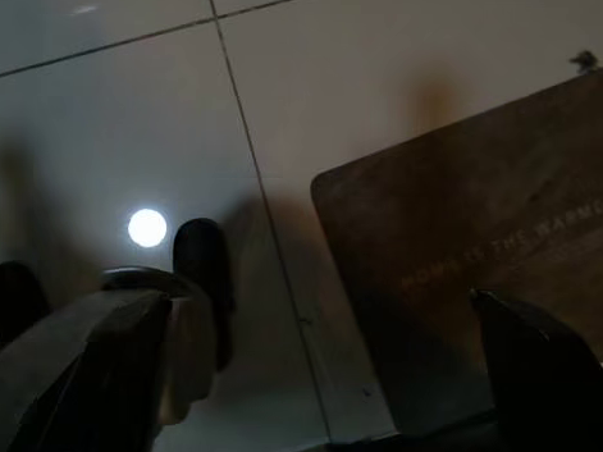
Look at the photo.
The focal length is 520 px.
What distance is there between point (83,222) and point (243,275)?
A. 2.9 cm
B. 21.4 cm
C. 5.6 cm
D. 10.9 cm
B.
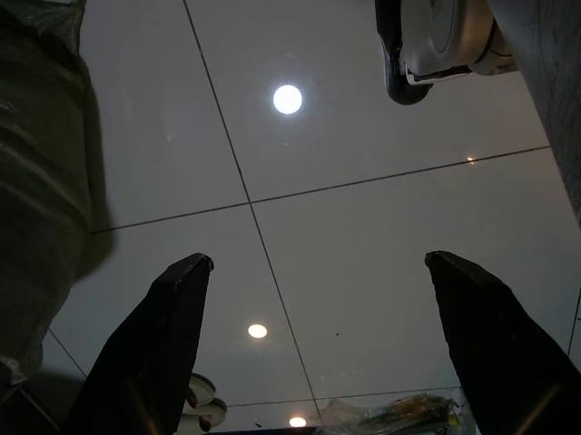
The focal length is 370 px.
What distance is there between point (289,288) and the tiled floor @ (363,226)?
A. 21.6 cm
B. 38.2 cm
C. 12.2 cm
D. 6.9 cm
A.
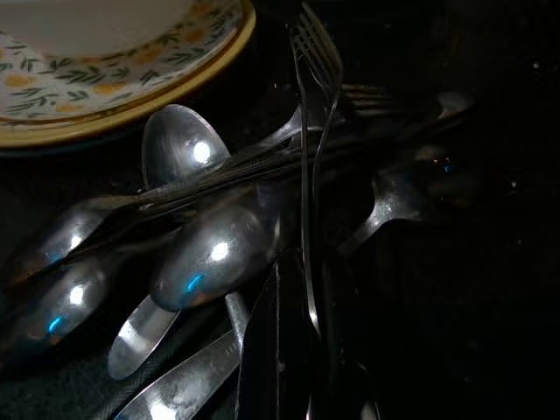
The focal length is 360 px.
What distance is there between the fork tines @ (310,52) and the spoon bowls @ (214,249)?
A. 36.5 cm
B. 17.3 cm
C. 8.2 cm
C.
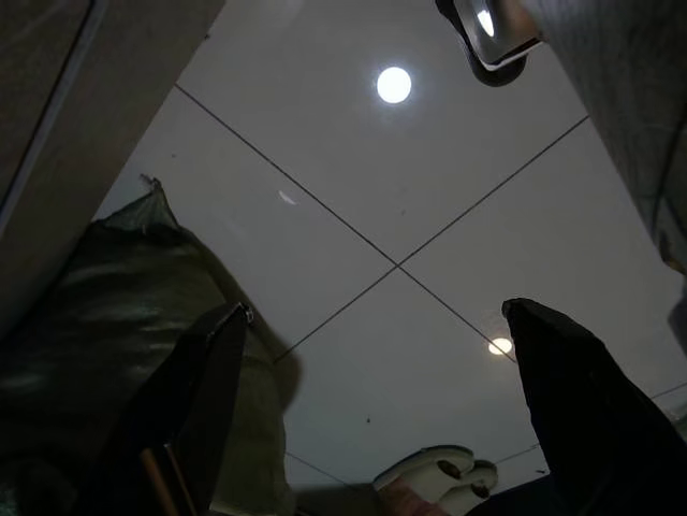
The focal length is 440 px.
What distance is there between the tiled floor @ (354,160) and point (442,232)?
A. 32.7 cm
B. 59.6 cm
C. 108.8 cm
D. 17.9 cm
D.
